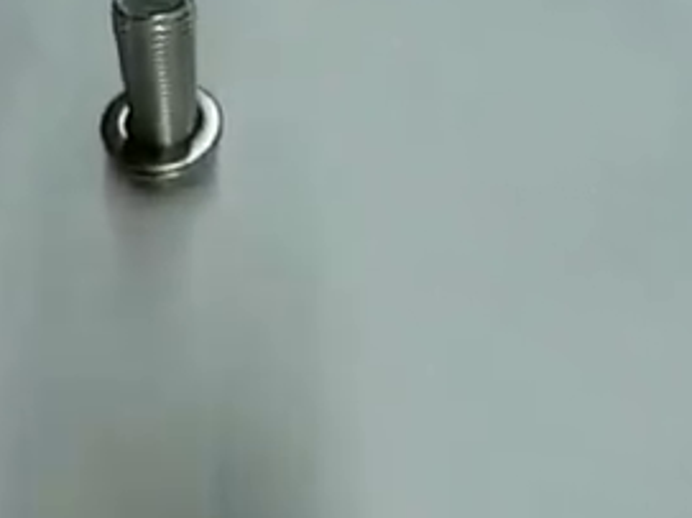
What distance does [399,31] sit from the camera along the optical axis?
0.718 ft

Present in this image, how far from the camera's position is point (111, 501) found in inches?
4.80

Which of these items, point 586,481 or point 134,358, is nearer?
point 134,358

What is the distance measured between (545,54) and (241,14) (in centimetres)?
14.2

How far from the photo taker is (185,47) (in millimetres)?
120

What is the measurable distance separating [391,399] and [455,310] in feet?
0.121

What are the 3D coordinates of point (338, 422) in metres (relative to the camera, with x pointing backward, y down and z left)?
(-0.146, 0.045, 0.001)

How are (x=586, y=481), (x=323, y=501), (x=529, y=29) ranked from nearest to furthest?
1. (x=323, y=501)
2. (x=586, y=481)
3. (x=529, y=29)

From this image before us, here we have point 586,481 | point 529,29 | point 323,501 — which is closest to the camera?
point 323,501

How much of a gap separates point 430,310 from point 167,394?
8.3 centimetres

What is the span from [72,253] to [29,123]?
0.057 meters

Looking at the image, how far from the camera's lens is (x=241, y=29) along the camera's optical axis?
7.83 inches

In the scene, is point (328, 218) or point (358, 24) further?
point (358, 24)

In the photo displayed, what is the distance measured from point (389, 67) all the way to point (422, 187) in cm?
5.6

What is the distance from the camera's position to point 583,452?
0.164m

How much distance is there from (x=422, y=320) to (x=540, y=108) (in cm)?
12.1

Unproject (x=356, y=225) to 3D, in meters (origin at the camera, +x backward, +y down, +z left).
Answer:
(-0.173, -0.011, -0.003)

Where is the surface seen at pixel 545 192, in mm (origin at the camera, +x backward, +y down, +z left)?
(-202, -28, -78)

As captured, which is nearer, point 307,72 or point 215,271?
point 215,271

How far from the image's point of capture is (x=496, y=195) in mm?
194

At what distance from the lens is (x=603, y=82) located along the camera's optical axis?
0.248 metres

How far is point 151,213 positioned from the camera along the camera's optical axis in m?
0.158

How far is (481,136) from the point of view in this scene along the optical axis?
204mm
